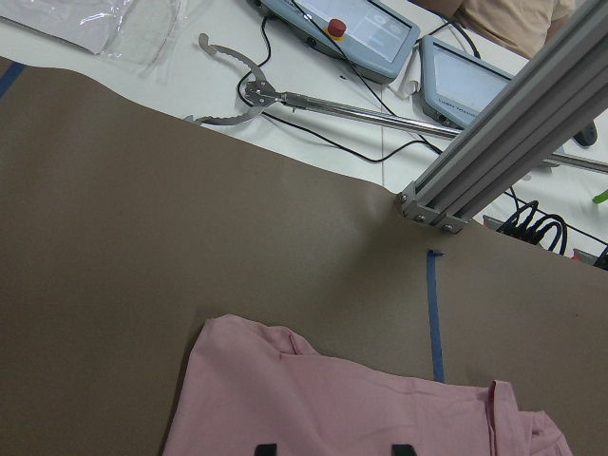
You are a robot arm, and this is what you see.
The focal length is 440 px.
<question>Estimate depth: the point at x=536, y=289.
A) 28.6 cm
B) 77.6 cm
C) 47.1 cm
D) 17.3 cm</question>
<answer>C) 47.1 cm</answer>
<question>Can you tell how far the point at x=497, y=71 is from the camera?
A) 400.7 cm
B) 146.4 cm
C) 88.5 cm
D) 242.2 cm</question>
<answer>C) 88.5 cm</answer>
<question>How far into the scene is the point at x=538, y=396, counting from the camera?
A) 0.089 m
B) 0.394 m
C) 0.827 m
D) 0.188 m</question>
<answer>B) 0.394 m</answer>
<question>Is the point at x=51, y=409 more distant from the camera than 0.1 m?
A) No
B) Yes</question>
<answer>B) Yes</answer>
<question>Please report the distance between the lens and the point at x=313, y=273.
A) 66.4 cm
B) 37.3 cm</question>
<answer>B) 37.3 cm</answer>
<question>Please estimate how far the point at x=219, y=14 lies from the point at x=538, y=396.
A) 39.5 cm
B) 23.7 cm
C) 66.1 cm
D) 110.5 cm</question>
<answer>C) 66.1 cm</answer>
